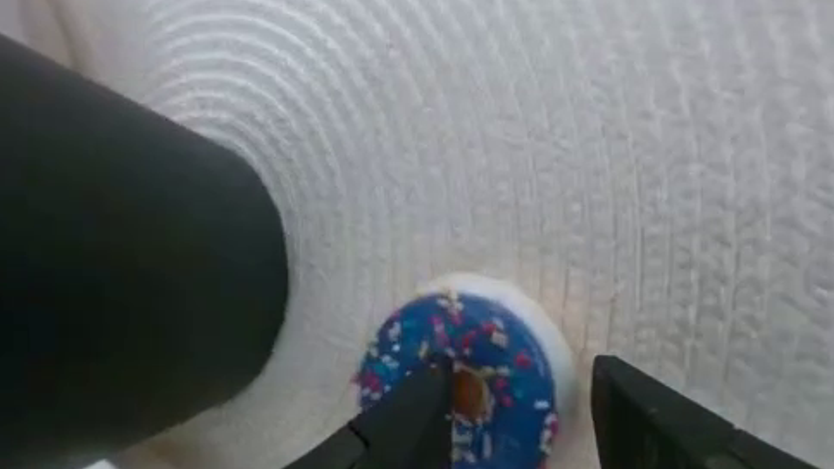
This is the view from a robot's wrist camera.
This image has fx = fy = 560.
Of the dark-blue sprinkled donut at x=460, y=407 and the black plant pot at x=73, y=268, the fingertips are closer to the dark-blue sprinkled donut.
